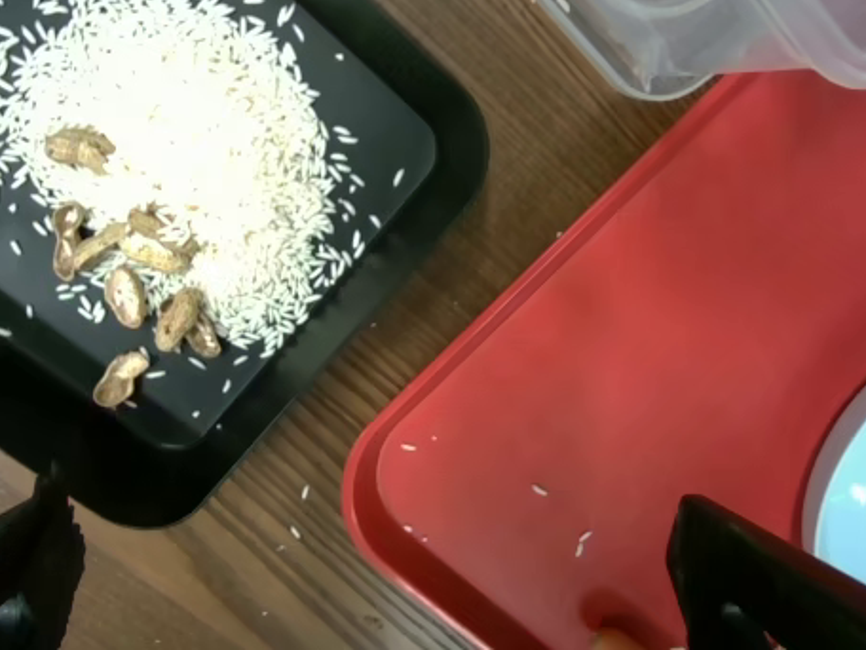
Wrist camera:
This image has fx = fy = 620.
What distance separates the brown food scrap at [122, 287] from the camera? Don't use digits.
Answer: twenty-three centimetres
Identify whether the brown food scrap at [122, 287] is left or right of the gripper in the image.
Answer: left
